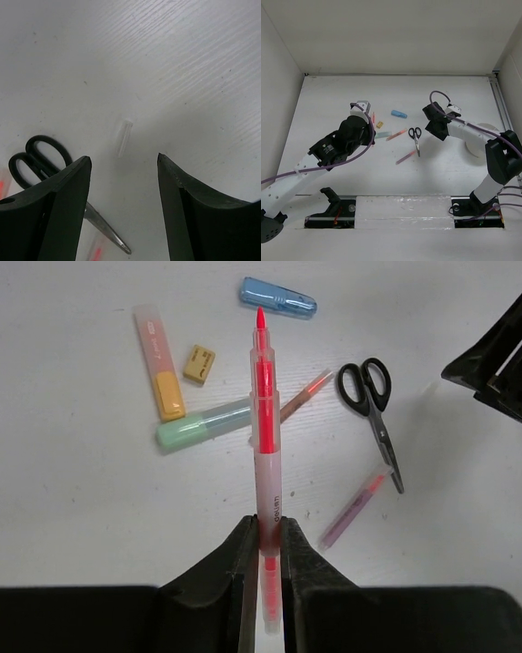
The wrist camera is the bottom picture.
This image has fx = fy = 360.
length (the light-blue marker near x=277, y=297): 9 cm
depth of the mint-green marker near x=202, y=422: 34 cm
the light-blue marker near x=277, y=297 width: 3 cm
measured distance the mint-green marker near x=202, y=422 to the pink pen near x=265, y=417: 24 cm
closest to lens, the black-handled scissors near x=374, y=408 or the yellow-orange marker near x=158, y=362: the yellow-orange marker
